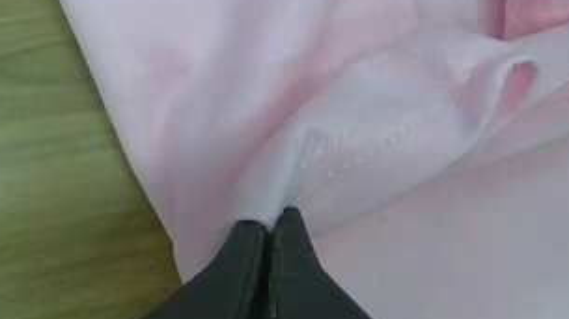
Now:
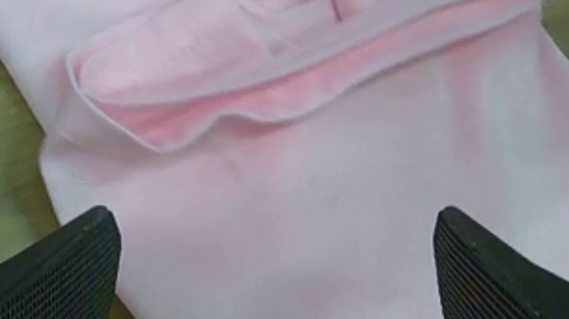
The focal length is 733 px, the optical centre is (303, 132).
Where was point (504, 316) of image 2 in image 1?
on the gripper
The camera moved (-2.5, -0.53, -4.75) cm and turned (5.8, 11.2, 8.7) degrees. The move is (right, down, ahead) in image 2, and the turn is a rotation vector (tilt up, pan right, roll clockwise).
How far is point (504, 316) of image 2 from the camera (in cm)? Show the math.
Match in image 1: it moves with the camera, so can't triangulate
Estimated depth ~ 9.8 cm
